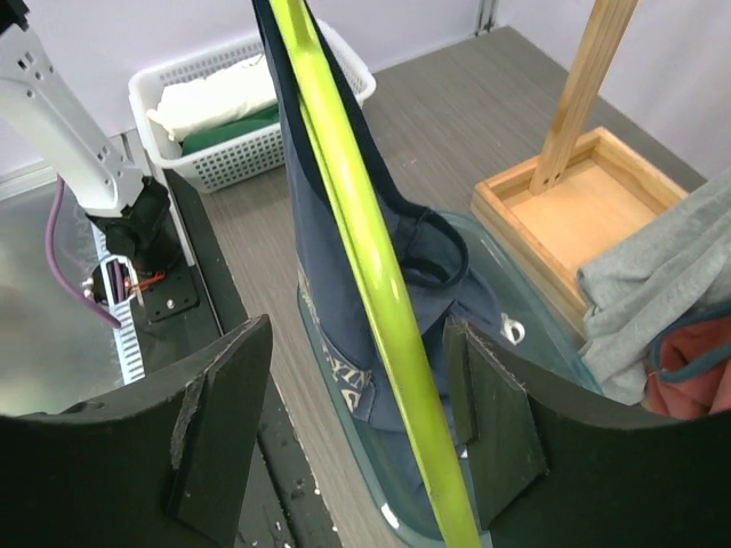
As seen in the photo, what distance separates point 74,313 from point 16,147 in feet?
1.07

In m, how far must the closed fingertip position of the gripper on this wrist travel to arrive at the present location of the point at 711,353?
0.31

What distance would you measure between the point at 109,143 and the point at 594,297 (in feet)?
1.80

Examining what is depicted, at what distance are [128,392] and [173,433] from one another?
17 millimetres

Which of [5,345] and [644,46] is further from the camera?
[644,46]

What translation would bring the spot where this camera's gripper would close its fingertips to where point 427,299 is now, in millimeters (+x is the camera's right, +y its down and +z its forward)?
(59, 6, 268)

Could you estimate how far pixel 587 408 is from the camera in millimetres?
73

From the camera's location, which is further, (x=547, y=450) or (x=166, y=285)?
(x=166, y=285)

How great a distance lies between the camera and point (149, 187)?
0.54 metres

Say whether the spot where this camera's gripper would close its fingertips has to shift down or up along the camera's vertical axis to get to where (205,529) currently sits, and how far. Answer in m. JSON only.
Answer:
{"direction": "down", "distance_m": 0.033}

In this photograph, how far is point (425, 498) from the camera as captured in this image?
0.44 metres

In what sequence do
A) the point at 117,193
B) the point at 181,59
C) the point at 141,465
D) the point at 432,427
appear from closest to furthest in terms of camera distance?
the point at 141,465
the point at 432,427
the point at 117,193
the point at 181,59

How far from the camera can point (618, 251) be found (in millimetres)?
507

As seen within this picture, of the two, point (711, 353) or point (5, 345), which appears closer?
point (711, 353)

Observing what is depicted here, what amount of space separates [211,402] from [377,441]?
40.5 centimetres

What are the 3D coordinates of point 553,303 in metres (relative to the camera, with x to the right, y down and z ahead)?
(0.239, 0.038, 0.572)

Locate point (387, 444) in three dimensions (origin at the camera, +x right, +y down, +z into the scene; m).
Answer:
(0.022, 0.179, 0.467)

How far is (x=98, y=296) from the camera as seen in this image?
2.042 ft

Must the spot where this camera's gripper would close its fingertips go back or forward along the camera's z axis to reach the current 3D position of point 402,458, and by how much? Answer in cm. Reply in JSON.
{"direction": "forward", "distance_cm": 30.0}

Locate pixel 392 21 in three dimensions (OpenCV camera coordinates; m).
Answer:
(0.049, -0.497, 0.874)

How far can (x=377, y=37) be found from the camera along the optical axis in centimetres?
88.6

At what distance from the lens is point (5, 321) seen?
1.994 ft

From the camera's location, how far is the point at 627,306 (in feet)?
1.41

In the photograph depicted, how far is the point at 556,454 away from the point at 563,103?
0.57 m

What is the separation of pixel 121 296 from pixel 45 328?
105 millimetres

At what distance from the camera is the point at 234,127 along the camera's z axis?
26.59 inches

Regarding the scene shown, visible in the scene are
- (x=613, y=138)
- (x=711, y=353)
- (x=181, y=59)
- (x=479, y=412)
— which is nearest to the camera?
(x=479, y=412)
